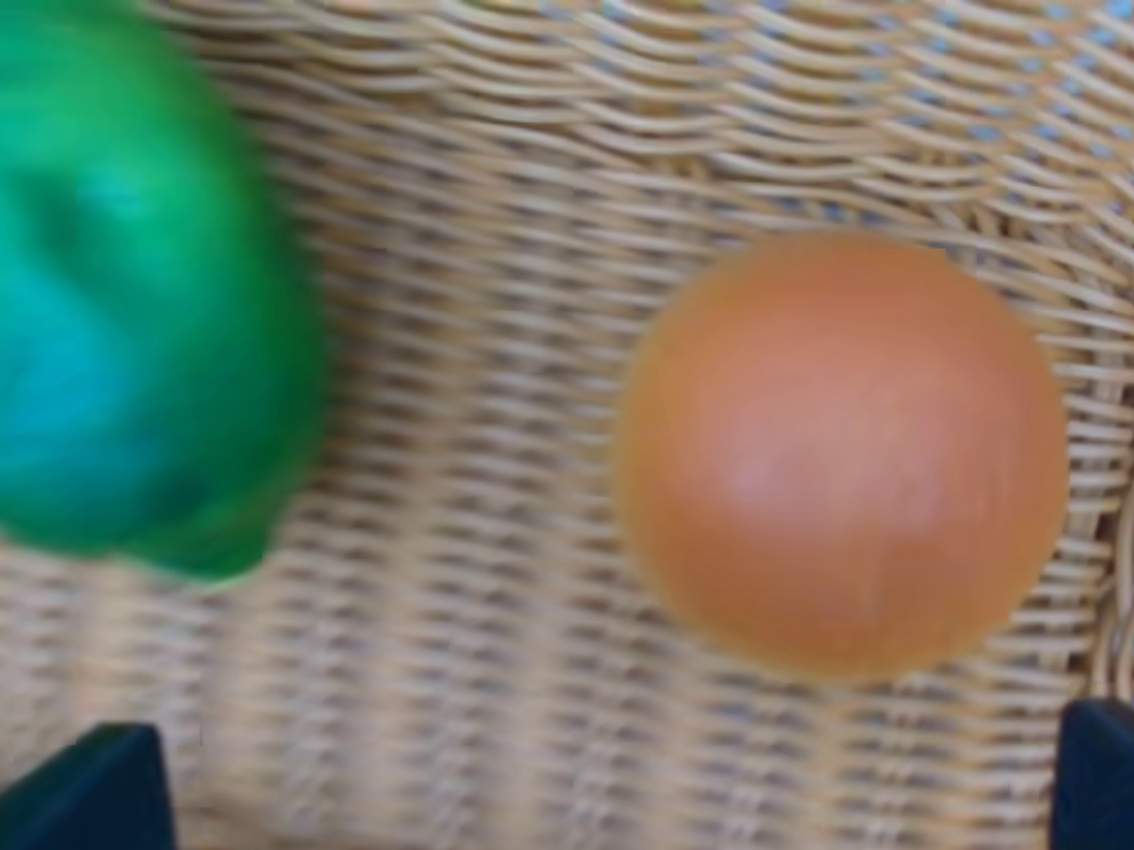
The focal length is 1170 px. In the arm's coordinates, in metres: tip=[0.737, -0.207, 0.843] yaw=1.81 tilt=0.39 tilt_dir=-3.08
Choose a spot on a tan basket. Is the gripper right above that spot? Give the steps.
Tan basket: at (449, 680)
Going straight down, the gripper lands at: (561, 642)
Error right in the picture ≈ -0.019 m
Error up in the picture ≈ -0.007 m
Picture right, in the arm's axes = (cos(yaw), sin(yaw)) = (cos(1.81), sin(1.81)) = (-0.237, 0.972)
Picture up, in the arm's axes = (-sin(yaw), cos(yaw)) = (-0.972, -0.237)
Move = error right * picture right + error up * picture up = -0.019 * (-0.237, 0.972) + (-0.007) * (-0.972, -0.237) = (0.011, -0.017) m
Goal = tip + move = (0.737, -0.207) + (0.011, -0.017) = (0.748, -0.224) m
Distance to move = sqrt(0.011^2 + (-0.017)^2) = 0.02025 m
Lined up (within 0.02 m)? 0.02025 >= 0.02, so no
